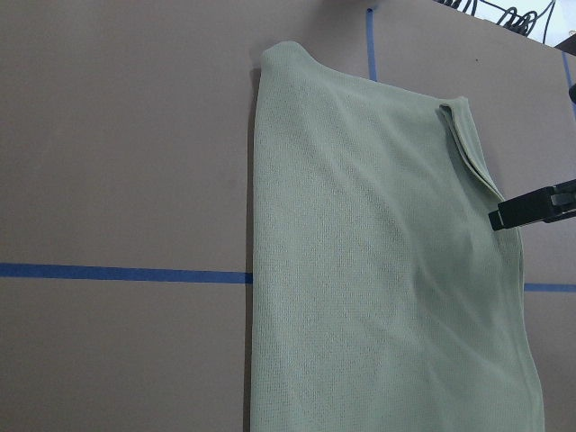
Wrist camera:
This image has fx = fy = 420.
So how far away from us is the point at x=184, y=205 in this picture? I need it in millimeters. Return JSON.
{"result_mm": 367}

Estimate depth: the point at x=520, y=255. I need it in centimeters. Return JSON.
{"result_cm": 52.4}

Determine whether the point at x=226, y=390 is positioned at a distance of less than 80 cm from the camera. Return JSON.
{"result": true}

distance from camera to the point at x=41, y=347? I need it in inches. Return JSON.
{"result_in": 11.7}

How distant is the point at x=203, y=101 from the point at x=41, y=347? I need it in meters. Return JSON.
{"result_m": 0.249}

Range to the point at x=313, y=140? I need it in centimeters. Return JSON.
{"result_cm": 44.2}

